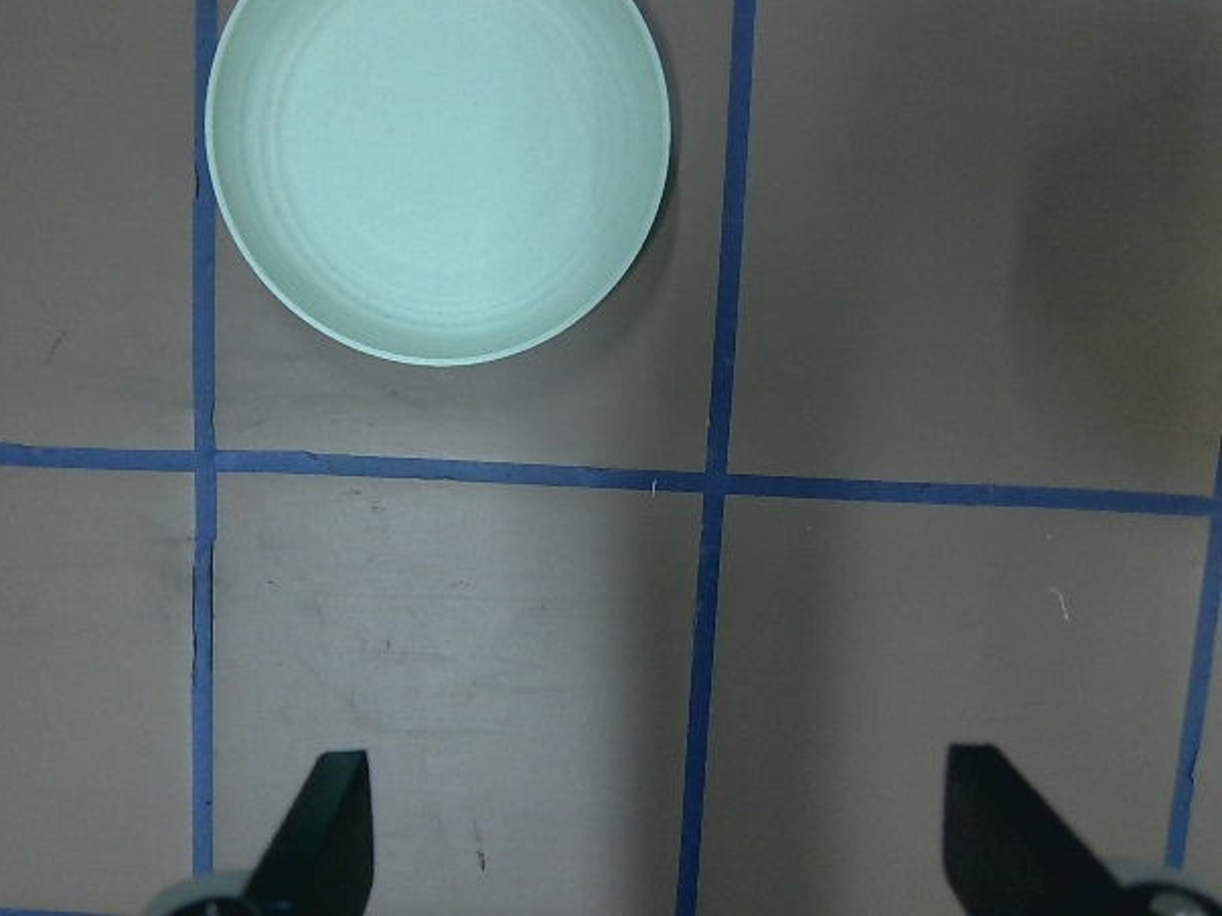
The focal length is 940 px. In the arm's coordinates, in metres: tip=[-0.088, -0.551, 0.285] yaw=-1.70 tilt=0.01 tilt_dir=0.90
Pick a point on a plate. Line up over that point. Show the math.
Plate: pixel (436, 146)
Where the gripper would land: (612, 493)
Gap right in the picture: about -0.078 m
Gap up in the picture: about 0.161 m
Picture right, in the arm's axes = (cos(yaw), sin(yaw)) = (cos(-1.70), sin(-1.70)) = (-0.129, -0.992)
Picture up, in the arm's axes = (-sin(yaw), cos(yaw)) = (0.992, -0.129)
Move = gap right * picture right + gap up * picture up = -0.078 * (-0.129, -0.992) + 0.161 * (0.992, -0.129) = (0.170, 0.057) m
Target = tip + move = (-0.088, -0.551) + (0.170, 0.057) = (0.082, -0.494) m
Length of the move = sqrt(0.170^2 + 0.057^2) = 0.179 m
Already lined up (within 0.02 m)? 0.179 >= 0.02, so no
